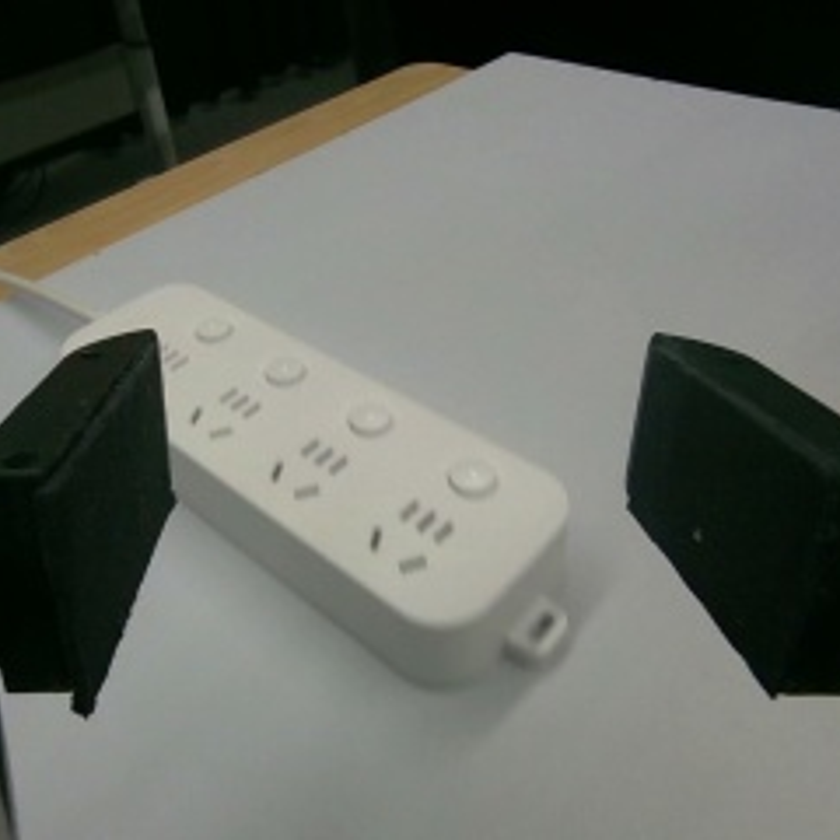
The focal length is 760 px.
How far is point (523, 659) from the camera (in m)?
0.220
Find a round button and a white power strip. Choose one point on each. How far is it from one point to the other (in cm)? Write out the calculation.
Round button: at (474, 477), depth ≈ 23.4 cm
White power strip: at (379, 505), depth ≈ 22.9 cm
Gap in the image plane ≈ 3.0 cm
Depth gap = 23.4 - 22.9 = 0.5 cm
Straight-line distance = sqrt(gap in the image plane^2 + depth gap^2) = sqrt(3.0^2 + 0.5^2) = 3.0 cm
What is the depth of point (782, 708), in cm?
20.3
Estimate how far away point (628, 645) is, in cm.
22.1
